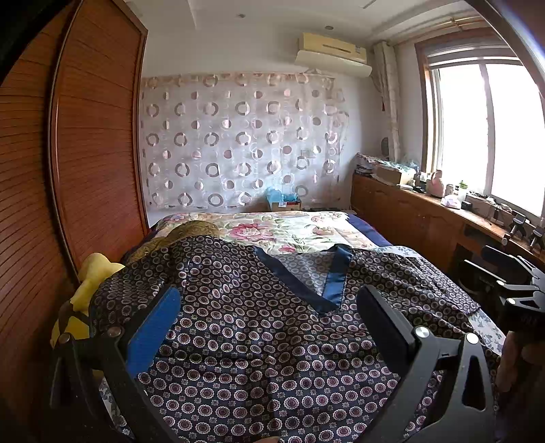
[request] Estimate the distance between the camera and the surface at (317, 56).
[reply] Approximately 1.5 meters.
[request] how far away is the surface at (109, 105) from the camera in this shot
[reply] Roughly 0.7 meters from the viewpoint.
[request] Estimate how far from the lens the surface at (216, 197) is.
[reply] Estimated at 2.1 meters.
